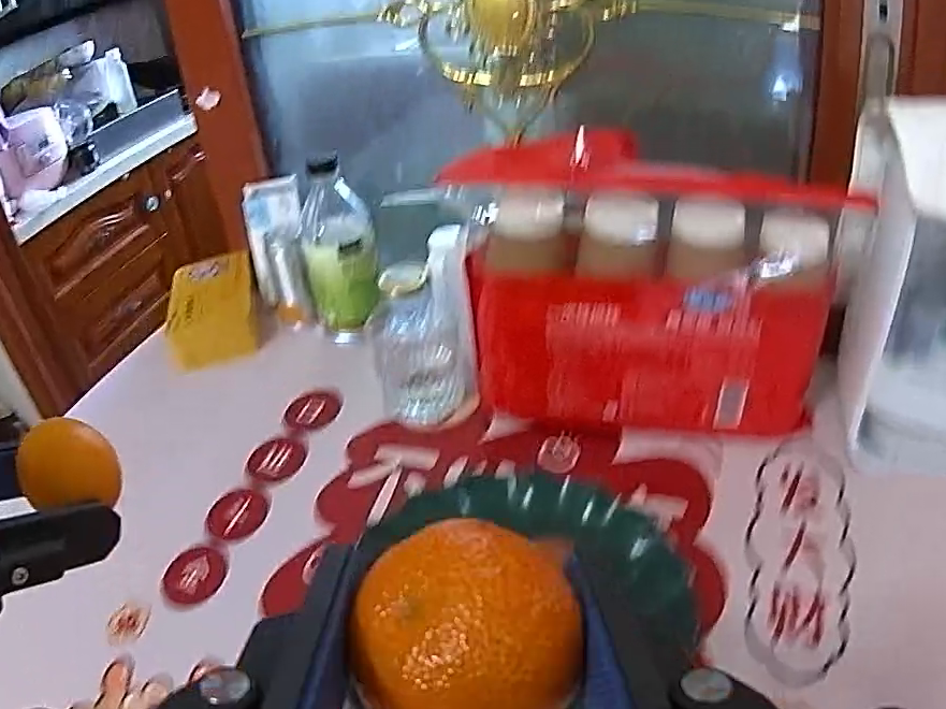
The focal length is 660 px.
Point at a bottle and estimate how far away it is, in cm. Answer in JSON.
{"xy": [337, 239], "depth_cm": 63.2}
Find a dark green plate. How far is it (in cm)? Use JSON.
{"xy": [540, 505], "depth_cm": 47.0}
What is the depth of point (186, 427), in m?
0.61
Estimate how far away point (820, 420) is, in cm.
52.9
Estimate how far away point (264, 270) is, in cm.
74.0
